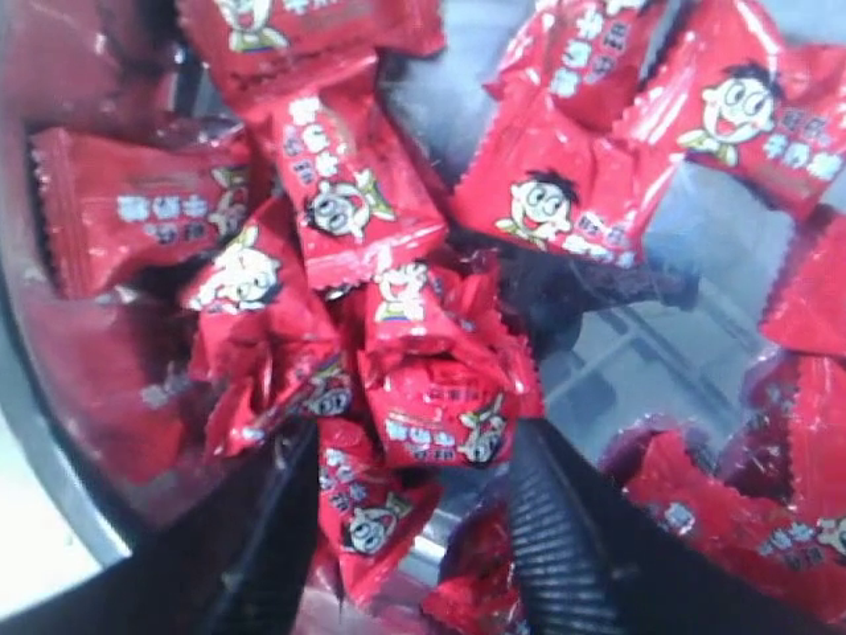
fingertips → the candy seen at (x=127, y=208) ... 6.7 centimeters
